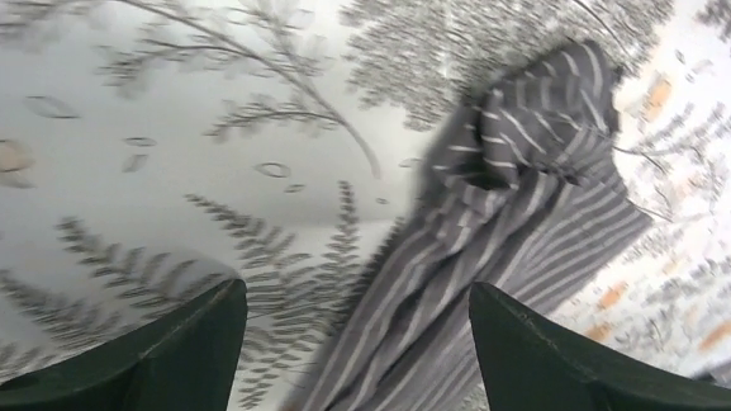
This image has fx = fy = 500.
Query: For alignment with the striped cloth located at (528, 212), what lateral step should the arm take?
A: right 57 mm
B: left 57 mm
Result: A: right 57 mm
Query: How much more must the gripper move forward for its fingers to be level with the striped cloth?
A: 14 mm
B: 7 mm
C: 30 mm
D: 61 mm
Result: C: 30 mm
